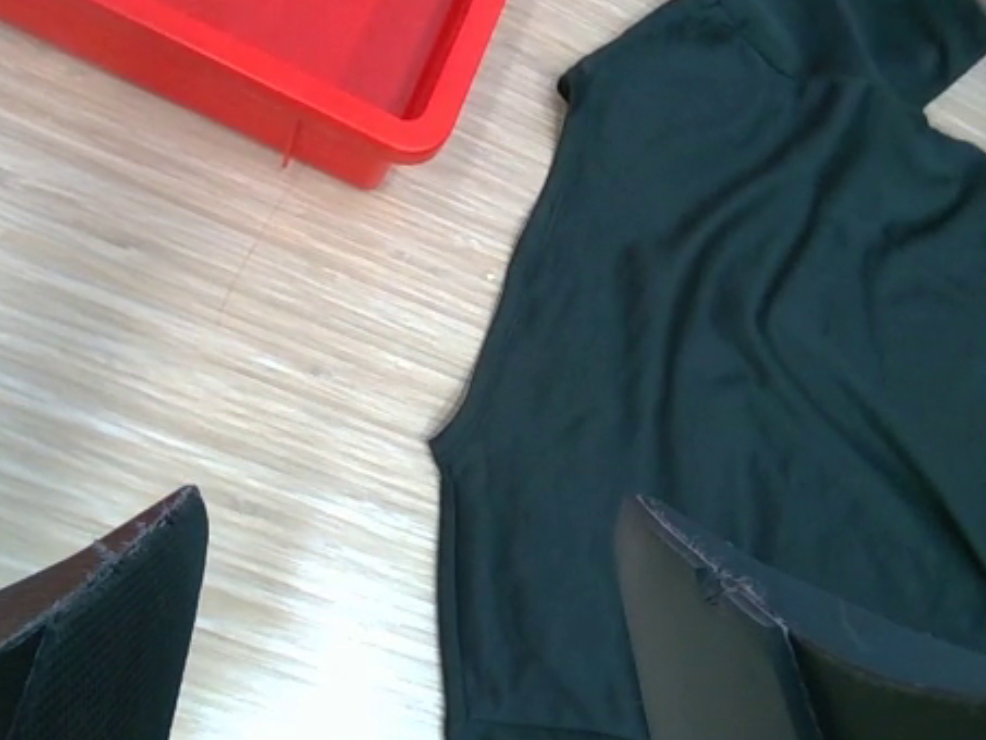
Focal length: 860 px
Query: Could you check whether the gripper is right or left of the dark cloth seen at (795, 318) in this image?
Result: left
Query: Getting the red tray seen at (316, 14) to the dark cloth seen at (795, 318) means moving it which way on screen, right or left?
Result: right
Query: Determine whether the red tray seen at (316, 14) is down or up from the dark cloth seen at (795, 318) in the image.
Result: up
